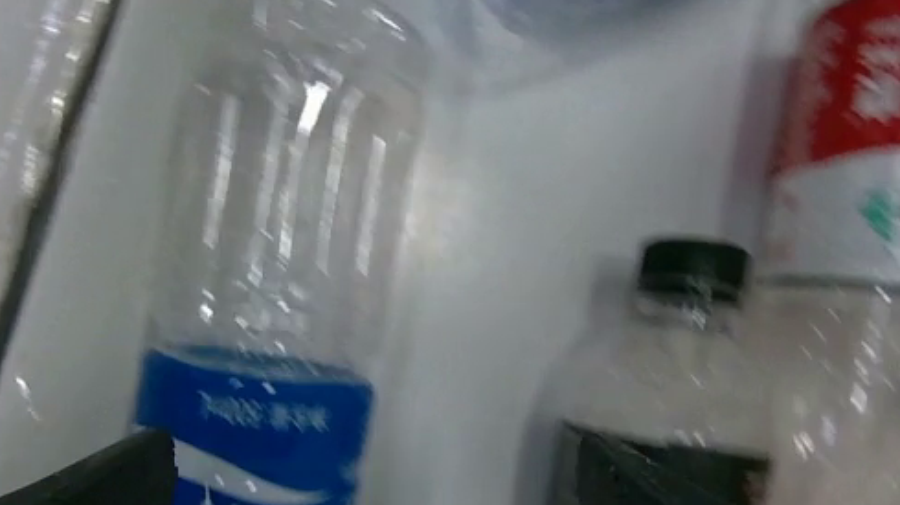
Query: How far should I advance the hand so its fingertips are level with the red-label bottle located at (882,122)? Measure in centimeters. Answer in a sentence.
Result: To be level with the red-label bottle located at (882,122), the gripper must still advance 10.1cm.
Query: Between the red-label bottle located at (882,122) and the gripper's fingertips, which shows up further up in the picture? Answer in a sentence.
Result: In the picture, the red-label bottle located at (882,122) appears further up.
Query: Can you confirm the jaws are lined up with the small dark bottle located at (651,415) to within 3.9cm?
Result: No.
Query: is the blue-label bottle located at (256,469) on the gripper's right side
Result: No.
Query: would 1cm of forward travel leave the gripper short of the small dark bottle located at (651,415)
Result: Yes.
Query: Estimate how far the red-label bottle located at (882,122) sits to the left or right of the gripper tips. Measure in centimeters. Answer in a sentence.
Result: The left/right displacement of the red-label bottle located at (882,122) relative to the tool tip is 14.3cm to the right.
